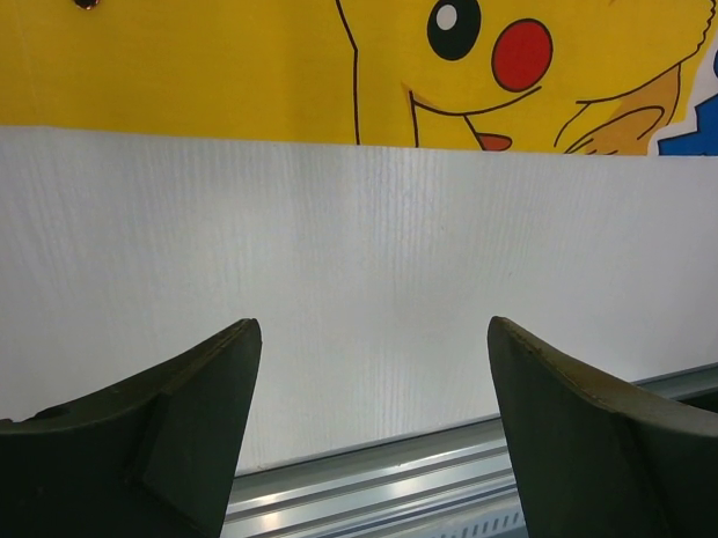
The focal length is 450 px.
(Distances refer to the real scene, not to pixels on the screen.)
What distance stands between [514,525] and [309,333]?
0.324 m

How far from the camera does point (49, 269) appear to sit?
0.216 meters

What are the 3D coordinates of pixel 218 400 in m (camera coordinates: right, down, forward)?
(-0.034, 0.032, 0.111)

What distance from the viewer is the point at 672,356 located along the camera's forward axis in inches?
15.51

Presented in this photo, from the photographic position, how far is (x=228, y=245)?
236 mm

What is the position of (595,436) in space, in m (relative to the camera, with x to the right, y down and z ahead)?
(0.040, 0.028, 0.075)

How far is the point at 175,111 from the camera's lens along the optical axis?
0.661 feet

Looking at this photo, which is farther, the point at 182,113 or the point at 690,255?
the point at 690,255

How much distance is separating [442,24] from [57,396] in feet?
0.911

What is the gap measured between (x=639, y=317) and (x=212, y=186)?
33.7 cm

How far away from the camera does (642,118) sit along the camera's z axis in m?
0.272

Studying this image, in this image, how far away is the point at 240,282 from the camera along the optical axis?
0.247 metres

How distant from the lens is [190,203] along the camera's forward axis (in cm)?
22.1

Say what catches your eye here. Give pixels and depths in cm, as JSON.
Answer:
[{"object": "yellow mat", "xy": [226, 63], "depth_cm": 19.9}]

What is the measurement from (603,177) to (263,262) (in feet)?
0.719

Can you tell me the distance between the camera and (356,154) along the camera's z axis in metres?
0.234

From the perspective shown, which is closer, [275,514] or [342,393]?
[342,393]

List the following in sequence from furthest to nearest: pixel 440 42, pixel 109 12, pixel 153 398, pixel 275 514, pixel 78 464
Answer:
1. pixel 275 514
2. pixel 440 42
3. pixel 109 12
4. pixel 153 398
5. pixel 78 464
